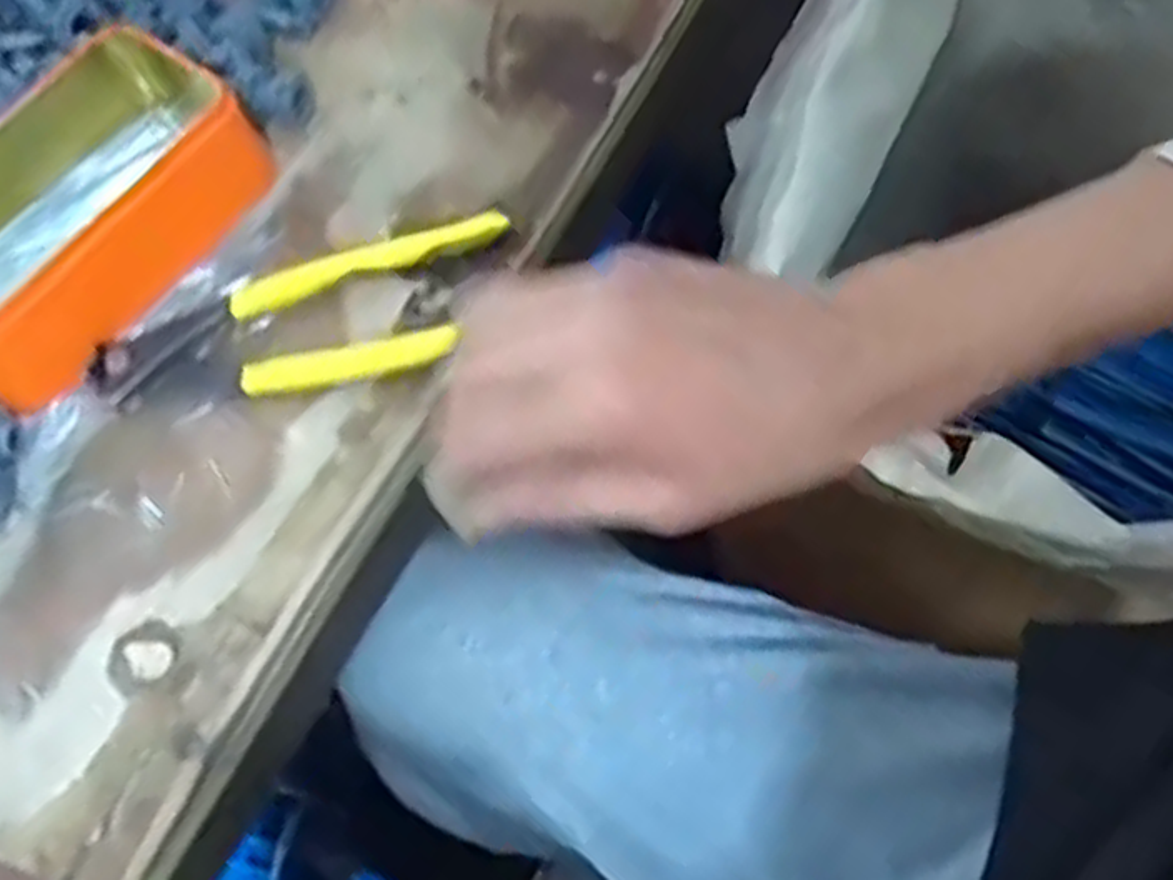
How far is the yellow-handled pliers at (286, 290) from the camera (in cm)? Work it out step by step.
Opposite edges: (103, 350), (500, 238)
Real size across the line of sight ≈ 15.8 cm
Apparent size = √((500 − 103)² + (350 − 238)²) = 412 px
Focal length ≈ 1130 px
Depth = focal length × real size ÷ apparent size = 1130 × 15.8 ÷ 412 = 43.3 cm
